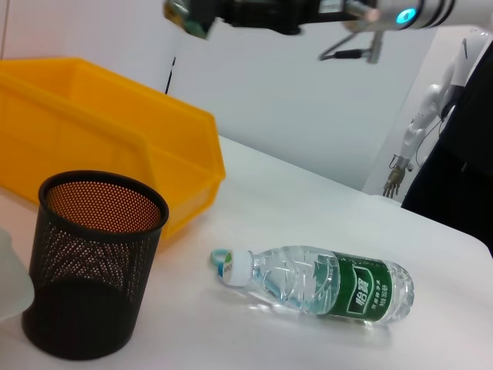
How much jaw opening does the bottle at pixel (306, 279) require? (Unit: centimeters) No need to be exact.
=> 6
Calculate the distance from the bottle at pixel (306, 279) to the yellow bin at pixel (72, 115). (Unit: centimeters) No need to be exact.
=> 25
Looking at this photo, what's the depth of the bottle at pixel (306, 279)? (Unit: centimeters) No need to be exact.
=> 41
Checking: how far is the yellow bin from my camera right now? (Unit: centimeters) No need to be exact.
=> 41
